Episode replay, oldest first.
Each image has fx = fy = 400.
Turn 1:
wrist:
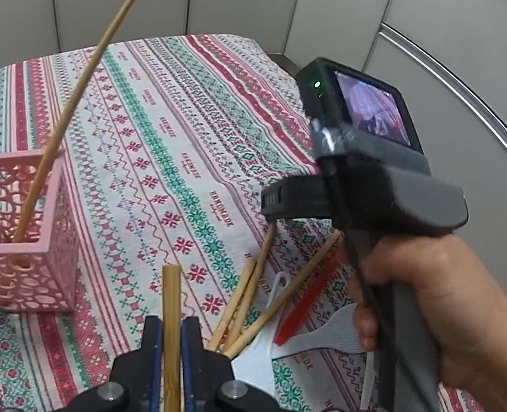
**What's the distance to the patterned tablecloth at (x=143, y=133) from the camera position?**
About 36.1 cm.

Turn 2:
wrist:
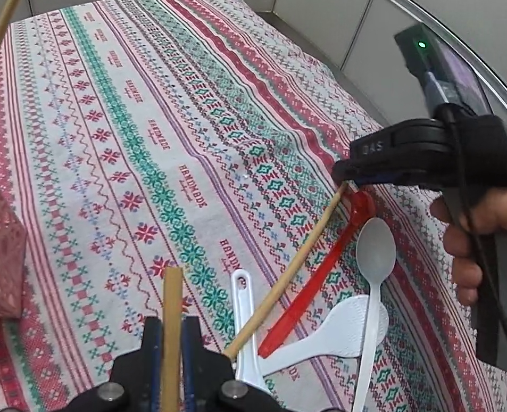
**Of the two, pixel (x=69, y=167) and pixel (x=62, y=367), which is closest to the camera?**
Pixel (x=62, y=367).

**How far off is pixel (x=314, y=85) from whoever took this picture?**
About 40.0 cm.

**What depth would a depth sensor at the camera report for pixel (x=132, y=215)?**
About 23.0 cm.

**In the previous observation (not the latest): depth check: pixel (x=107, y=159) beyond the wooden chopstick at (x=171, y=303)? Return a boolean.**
True

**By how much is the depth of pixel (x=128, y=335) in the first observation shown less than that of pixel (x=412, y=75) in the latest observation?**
55.3 cm.

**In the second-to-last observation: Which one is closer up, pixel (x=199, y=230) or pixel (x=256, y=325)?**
Pixel (x=256, y=325).

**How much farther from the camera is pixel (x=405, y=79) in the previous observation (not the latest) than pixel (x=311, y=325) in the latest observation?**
60.2 cm.

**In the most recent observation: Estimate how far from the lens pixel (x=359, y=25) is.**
About 84.4 cm.

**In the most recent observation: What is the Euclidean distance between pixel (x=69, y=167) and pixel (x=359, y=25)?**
About 90.9 cm.

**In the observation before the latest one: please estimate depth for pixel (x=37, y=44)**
About 70.8 cm.

